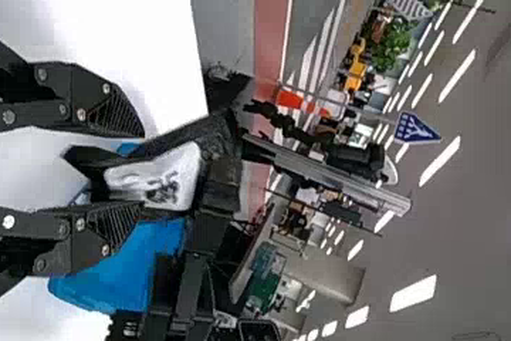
Let's figure out how wide the blue sign is.
A) 0.43 m
B) 0.09 m
C) 0.04 m
D) 0.20 m
-> A)
Depth estimate for the blue sign, please.
A) 2.10 m
B) 3.36 m
-> B)
